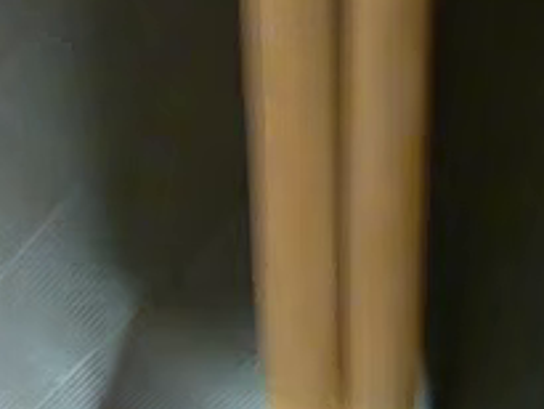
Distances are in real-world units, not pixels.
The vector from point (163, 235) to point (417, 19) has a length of 3 cm.
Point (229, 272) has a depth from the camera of 9 cm.
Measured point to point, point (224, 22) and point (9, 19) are 2 cm apart.
